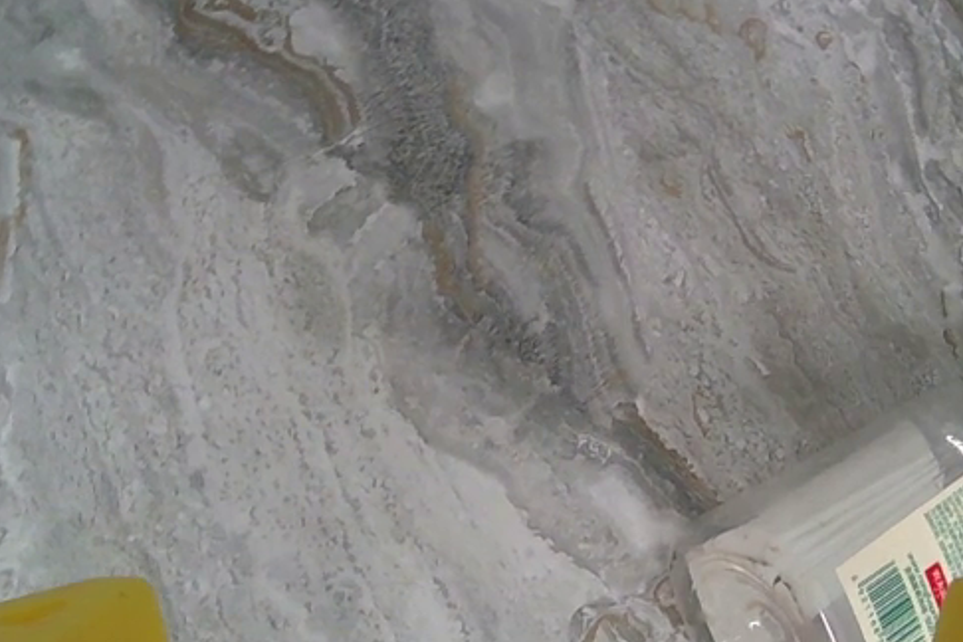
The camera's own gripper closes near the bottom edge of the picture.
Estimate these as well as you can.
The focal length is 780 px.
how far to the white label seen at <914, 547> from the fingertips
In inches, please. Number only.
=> 5.3
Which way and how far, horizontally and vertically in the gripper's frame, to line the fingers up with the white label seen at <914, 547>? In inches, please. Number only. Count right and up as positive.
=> 3.6, -2.3
